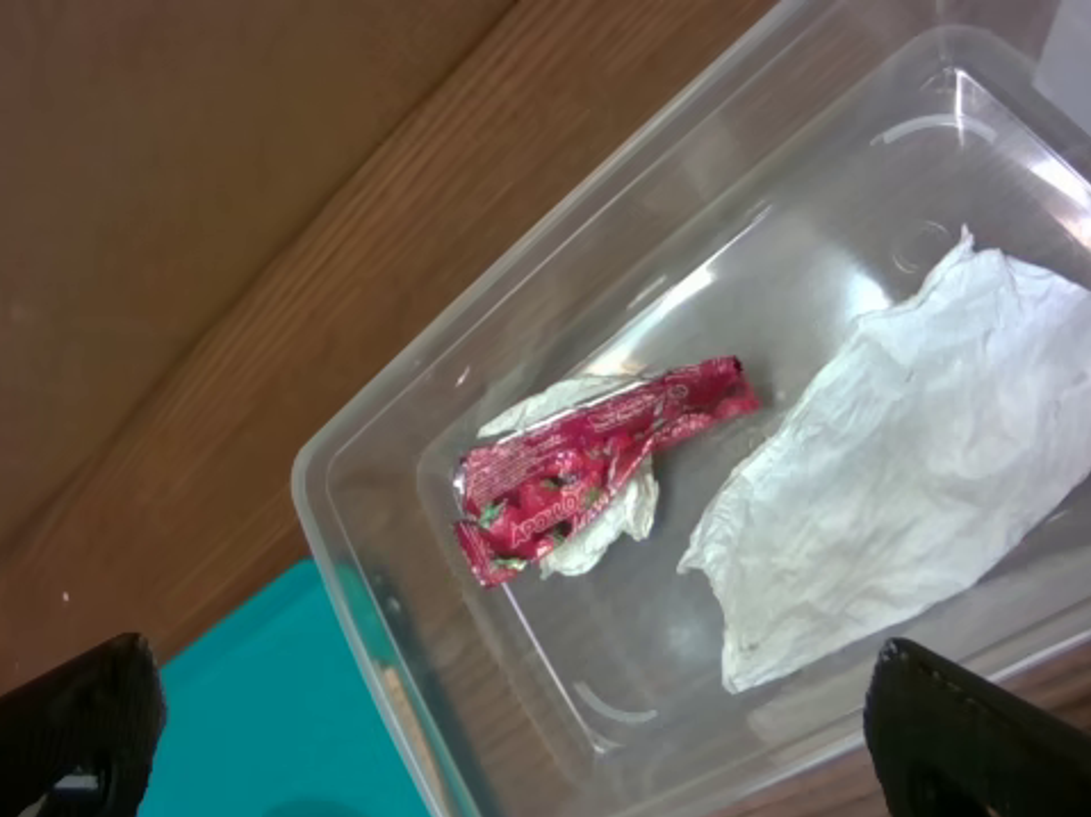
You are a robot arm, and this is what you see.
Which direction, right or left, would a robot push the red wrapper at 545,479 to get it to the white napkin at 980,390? right
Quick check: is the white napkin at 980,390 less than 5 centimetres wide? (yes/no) no
